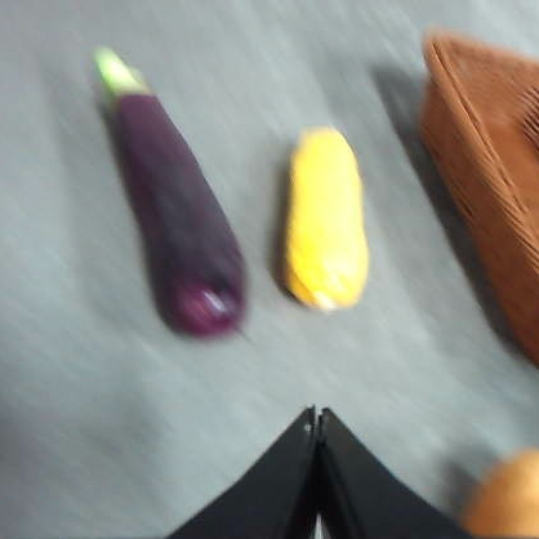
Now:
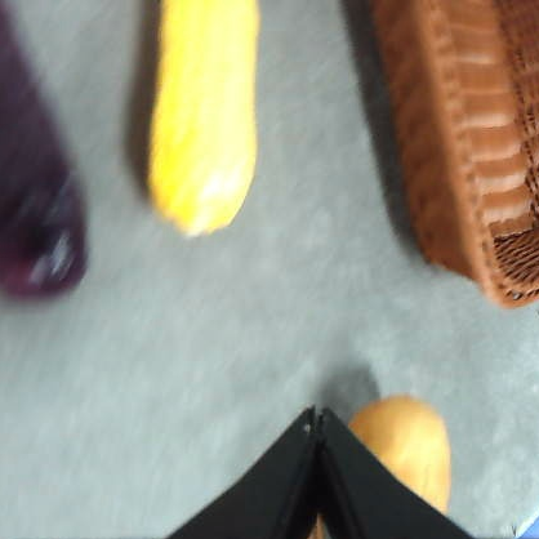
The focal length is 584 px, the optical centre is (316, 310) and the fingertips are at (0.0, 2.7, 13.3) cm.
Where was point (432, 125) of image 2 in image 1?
[512, 242]
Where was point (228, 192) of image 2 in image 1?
[352, 275]
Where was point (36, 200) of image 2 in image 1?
[215, 263]
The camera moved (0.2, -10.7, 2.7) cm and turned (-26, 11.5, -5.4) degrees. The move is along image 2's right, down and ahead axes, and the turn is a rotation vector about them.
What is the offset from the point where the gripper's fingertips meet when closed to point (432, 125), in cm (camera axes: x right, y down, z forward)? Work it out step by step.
Match in image 1: (512, 242)
Lens distortion: small
With the camera's turn undone = (512, 242) rotated by (26, -11.5, 5.4) degrees = (427, -35)
Parallax in y = -35 - 125 = -160 px
Pixels from centre = -35 - 310 = -345 px
Depth = (focal length * move down - pixels from centre * move ahead) / parallax = (584 * (-10.7) - (-345) * 2.7) / (-160) = (-6248.8 - (-931.5)) / (-160) = -5317.3 / (-160) = 33.2 cm
Right of the camera = (x - centre x) * depth / focal length = (432 - 316) * 33.2 / 584 = 6.6 cm
Down from the camera = (y - centre y) * depth / focal length = (125 - 310) * 33.2 / 584 = -10.5 cm
From the fingertips = (right, down, depth) - fingertips = (6.6, -10.5, 33.2) - (0.0, 2.7, 13.3) = (6.6, -13.2, 19.9) cm
Would closing now pinch that exact spot? no
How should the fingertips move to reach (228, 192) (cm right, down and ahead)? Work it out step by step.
Match in image 1: (352, 275)
Lens distortion: small
With the camera's turn undone = (352, 275) rotated by (26, -11.5, 5.4) degrees = (247, -23)
Parallax in y = -23 - 192 = -215 px
Pixels from centre = -23 - 310 = -333 px
Depth = (focal length * move down - pixels from centre * move ahead) / parallax = (584 * (-10.7) - (-333) * 2.7) / (-215) = (-6248.8 - (-899.1)) / (-215) = -5349.7 / (-215) = 24.9 cm
Right of the camera = (x - centre x) * depth / focal length = (228 - 316) * 24.9 / 584 = -3.8 cm
Down from the camera = (y - centre y) * depth / focal length = (192 - 310) * 24.9 / 584 = -5.0 cm
From the fingertips = (right, down, depth) - fingertips = (-3.8, -5.0, 24.9) - (0.0, 2.7, 13.3) = (-3.8, -7.7, 11.6) cm
Would closing now pinch that exact spot? no
